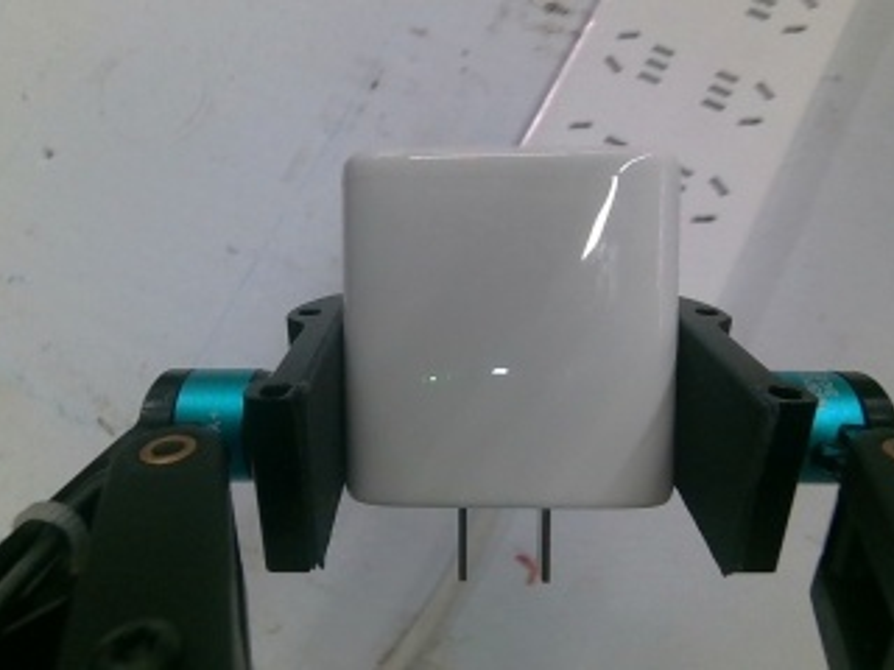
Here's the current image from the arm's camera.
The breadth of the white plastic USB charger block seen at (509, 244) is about 4.8 cm.
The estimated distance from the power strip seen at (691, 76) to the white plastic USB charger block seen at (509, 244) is 17.5 cm.
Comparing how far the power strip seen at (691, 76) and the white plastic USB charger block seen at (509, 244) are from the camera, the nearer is the white plastic USB charger block.
